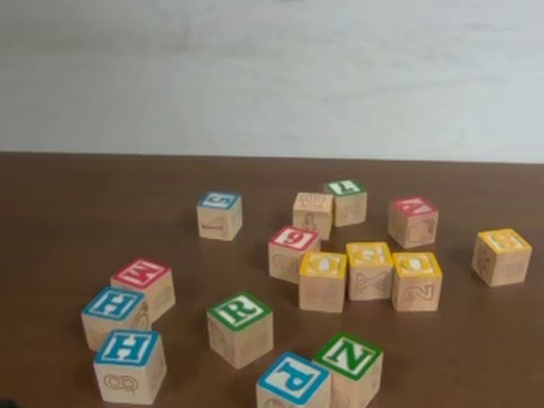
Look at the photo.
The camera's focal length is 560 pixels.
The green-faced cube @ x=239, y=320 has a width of 44 mm.
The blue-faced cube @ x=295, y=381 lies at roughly 292 mm from the camera.
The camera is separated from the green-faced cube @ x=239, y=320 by 334 mm.
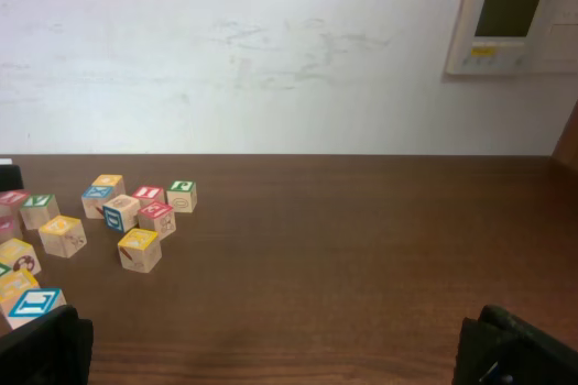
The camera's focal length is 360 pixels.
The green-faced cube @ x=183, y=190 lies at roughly 446 mm from the camera.
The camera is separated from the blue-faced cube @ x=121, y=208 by 406 mm.
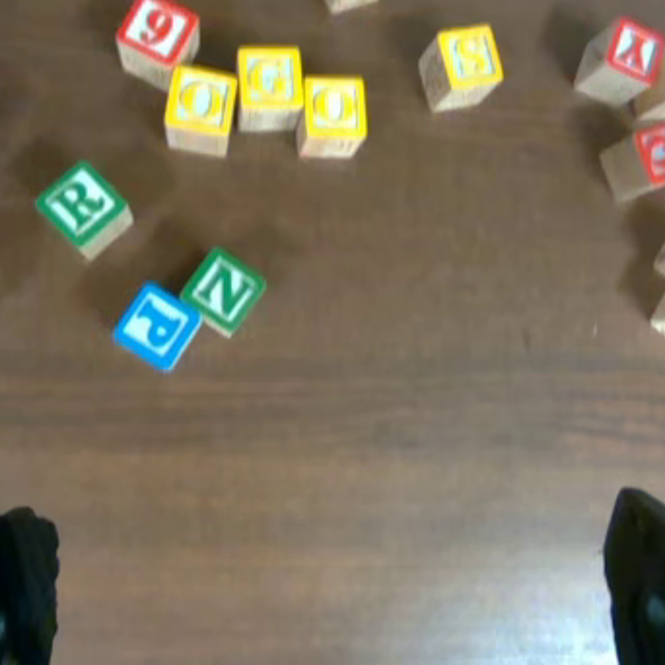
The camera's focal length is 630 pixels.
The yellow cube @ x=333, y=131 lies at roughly 309 mm from the camera.
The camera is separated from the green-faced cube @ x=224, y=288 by 294 mm.
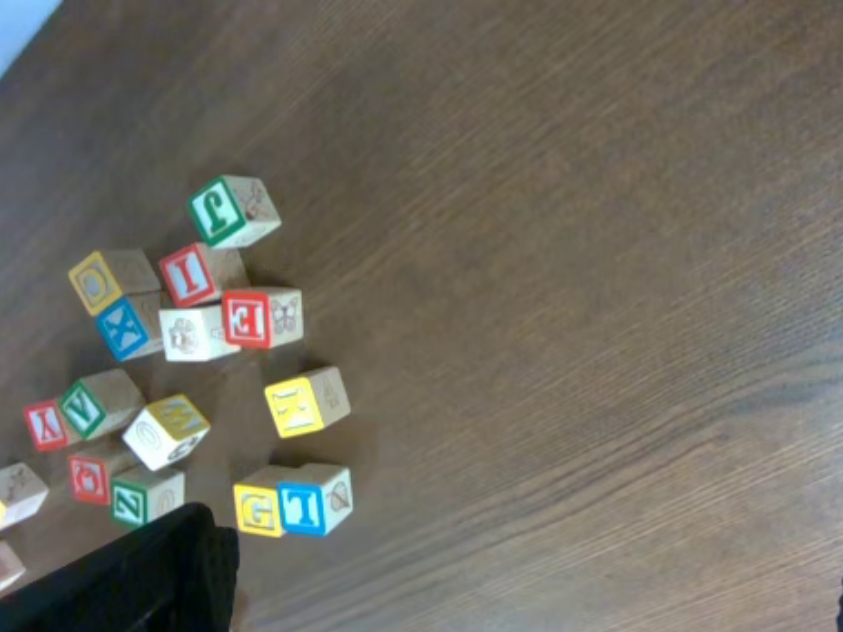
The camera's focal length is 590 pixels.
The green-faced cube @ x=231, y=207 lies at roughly 315 mm from the camera.
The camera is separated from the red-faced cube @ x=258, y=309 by 321 mm.
